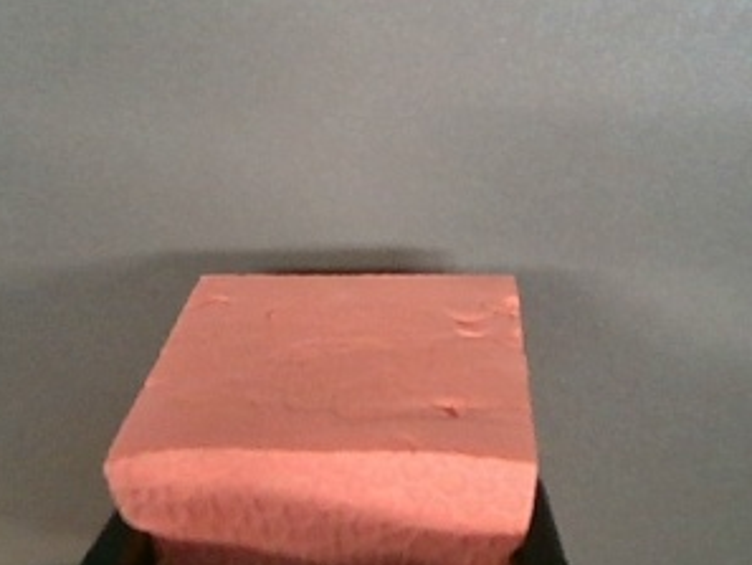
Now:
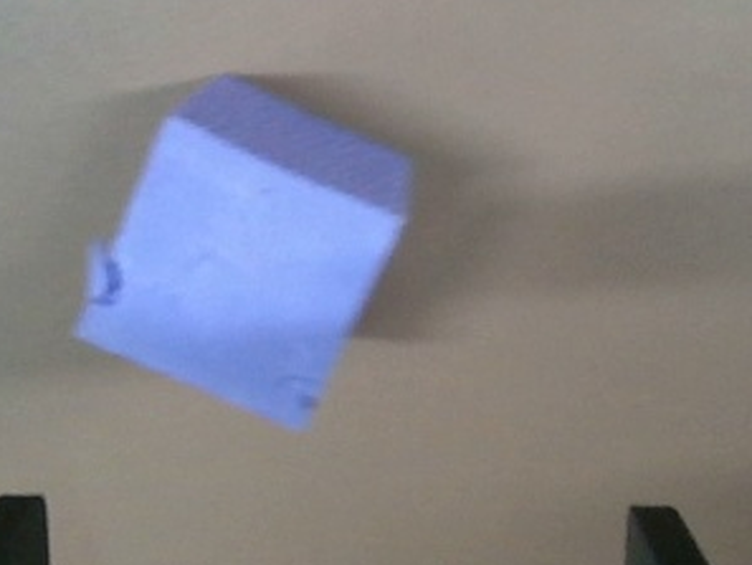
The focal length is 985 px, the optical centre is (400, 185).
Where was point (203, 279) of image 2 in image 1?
out of view
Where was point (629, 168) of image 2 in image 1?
out of view
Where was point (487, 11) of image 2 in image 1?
out of view
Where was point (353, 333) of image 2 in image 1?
out of view
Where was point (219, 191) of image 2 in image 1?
out of view
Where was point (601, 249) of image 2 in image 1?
out of view
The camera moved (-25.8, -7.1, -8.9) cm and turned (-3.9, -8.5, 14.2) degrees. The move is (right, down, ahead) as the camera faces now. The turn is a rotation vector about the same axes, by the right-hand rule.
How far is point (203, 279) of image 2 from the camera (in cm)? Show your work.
Same point in image 1: out of view, so can't triangulate
Depth ≈ 23.2 cm
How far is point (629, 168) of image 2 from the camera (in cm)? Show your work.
Same point in image 1: out of view, so can't triangulate
Depth ≈ 28.2 cm
